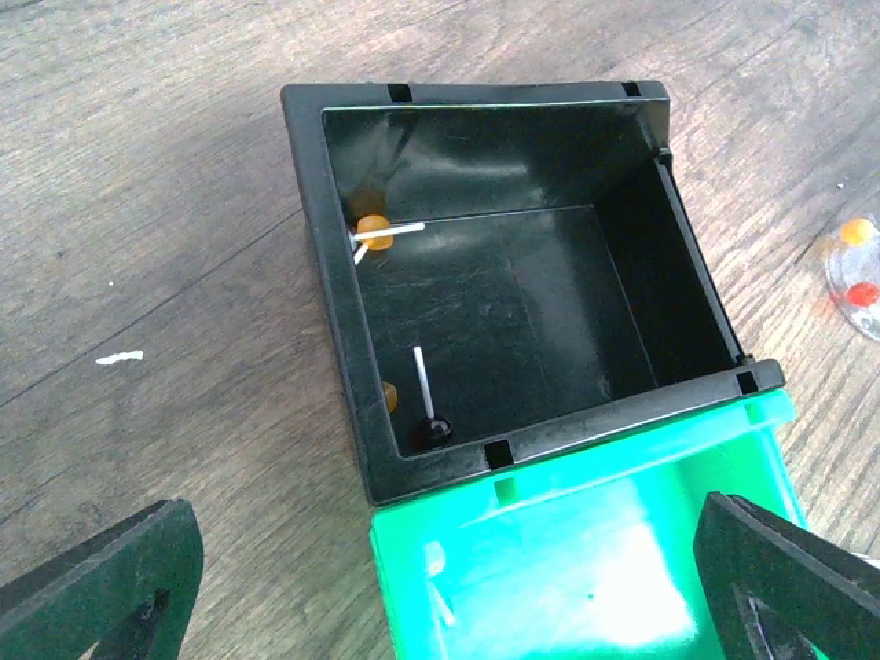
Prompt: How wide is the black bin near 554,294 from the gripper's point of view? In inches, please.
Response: 4.6

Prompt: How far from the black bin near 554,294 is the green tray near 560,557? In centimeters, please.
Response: 11.4

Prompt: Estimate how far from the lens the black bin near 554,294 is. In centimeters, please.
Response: 25.0

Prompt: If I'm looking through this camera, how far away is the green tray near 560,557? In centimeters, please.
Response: 21.6

